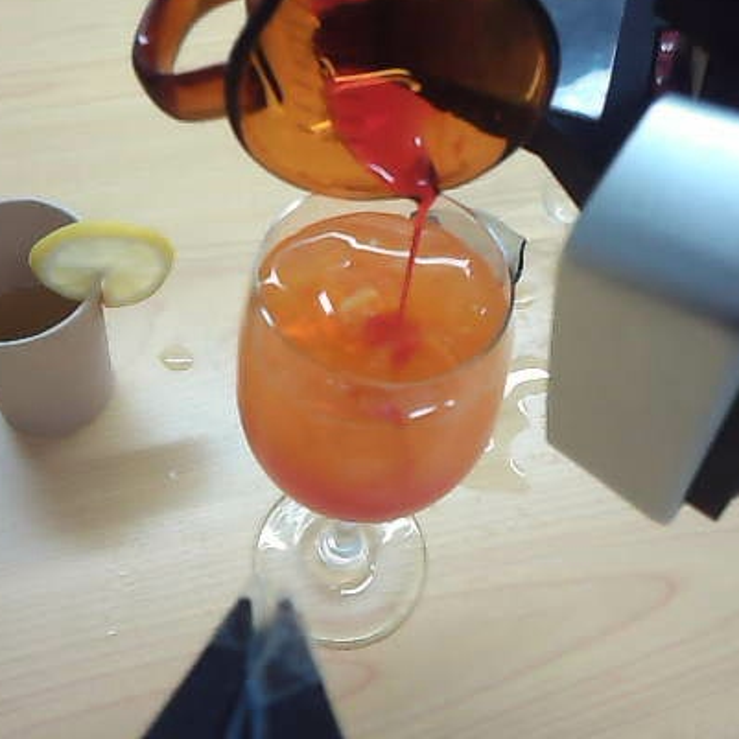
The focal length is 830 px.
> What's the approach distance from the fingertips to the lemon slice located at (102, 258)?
The approach depth from the fingertips to the lemon slice located at (102, 258) is about 22.6 centimetres.
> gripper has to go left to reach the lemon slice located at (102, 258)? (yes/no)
Yes
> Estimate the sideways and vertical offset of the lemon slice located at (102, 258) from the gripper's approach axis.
The sideways and vertical offset from the gripper's axis to the lemon slice located at (102, 258) is 8.6 centimetres left and 6.4 centimetres down.
